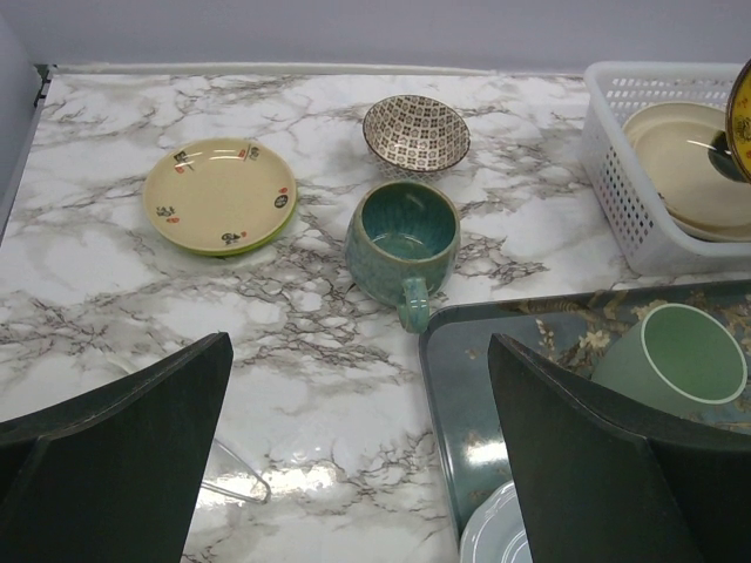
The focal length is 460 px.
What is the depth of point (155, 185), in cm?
46.9
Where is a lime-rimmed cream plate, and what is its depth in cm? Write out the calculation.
Pixel: (220, 194)
Edges: (143, 197), (297, 197)
Size in the image = 297 - 143 = 154 px
Physical size ≈ 15.3 cm
Depth = focal length * physical size / size in the image = 460 * 15.3 / 154 = 45.7 cm
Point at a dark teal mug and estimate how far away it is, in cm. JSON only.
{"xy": [403, 233], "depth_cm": 47.9}
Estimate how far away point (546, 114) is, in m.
0.627
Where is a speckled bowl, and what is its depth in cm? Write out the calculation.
Pixel: (415, 130)
Edges: (376, 154), (457, 113)
Size in the image = sqrt((457 - 376)^2 + (154 - 113)^2) = 91 px
Physical size ≈ 10.1 cm
Depth = focal length * physical size / size in the image = 460 * 10.1 / 91 = 51.1 cm
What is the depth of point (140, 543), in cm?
9.5
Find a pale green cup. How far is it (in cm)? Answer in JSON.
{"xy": [675, 352], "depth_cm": 37.9}
